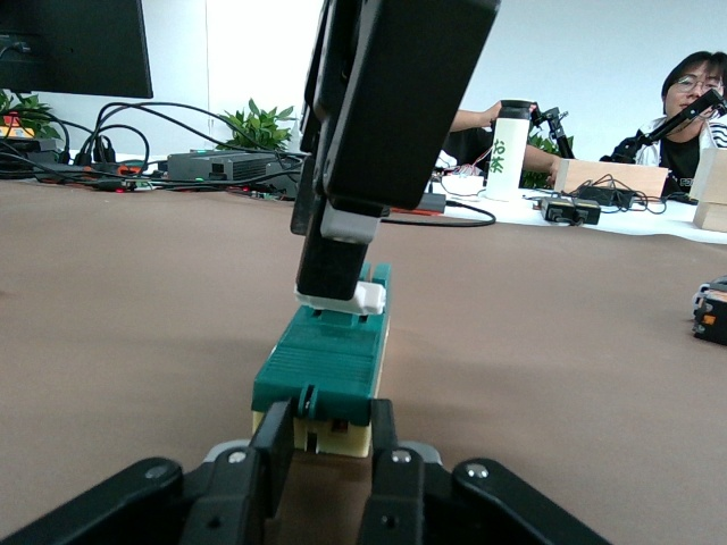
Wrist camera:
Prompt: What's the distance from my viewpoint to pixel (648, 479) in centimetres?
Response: 16.6 cm.

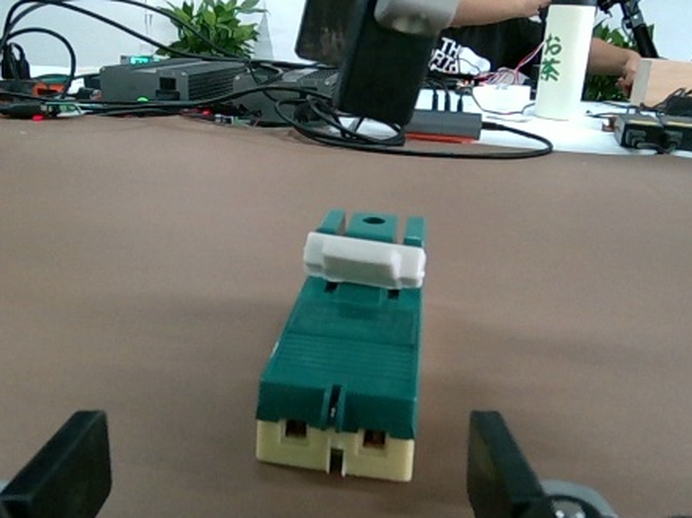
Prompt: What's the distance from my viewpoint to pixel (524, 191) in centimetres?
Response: 49.6 cm.

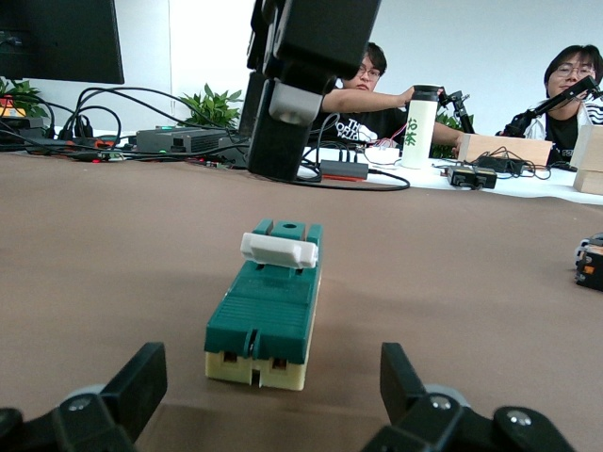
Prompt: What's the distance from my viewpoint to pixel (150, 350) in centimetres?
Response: 14.0 cm.

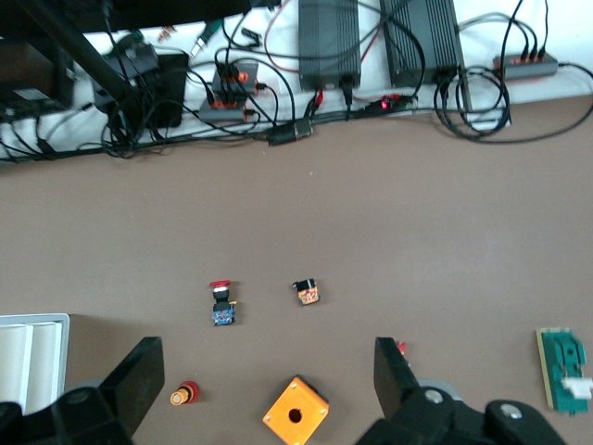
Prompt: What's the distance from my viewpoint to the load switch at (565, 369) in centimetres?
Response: 54.4 cm.

